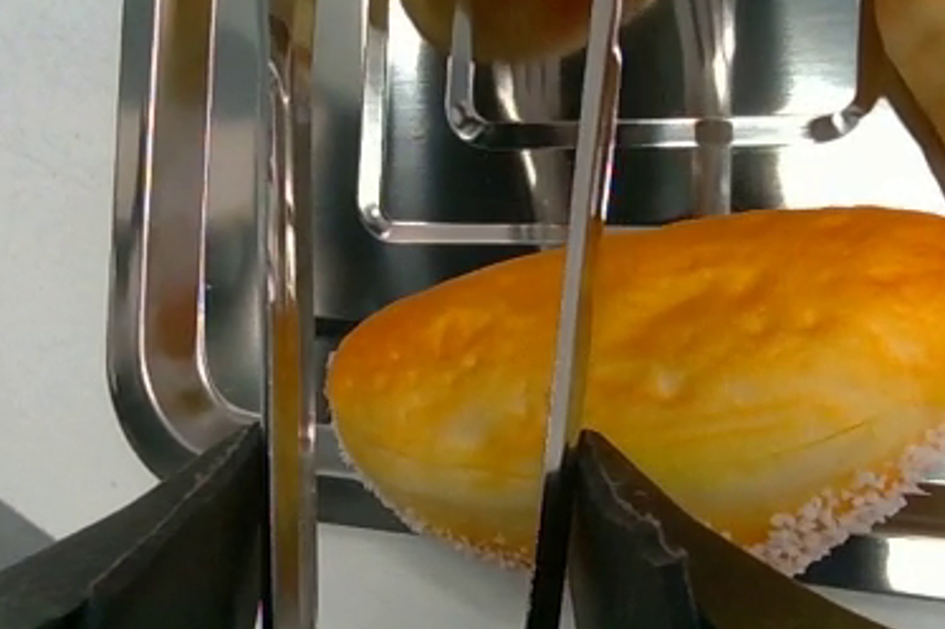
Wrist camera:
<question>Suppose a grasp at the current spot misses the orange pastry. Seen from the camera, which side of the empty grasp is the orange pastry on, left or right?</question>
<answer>right</answer>
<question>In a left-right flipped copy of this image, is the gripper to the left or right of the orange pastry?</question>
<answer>right</answer>
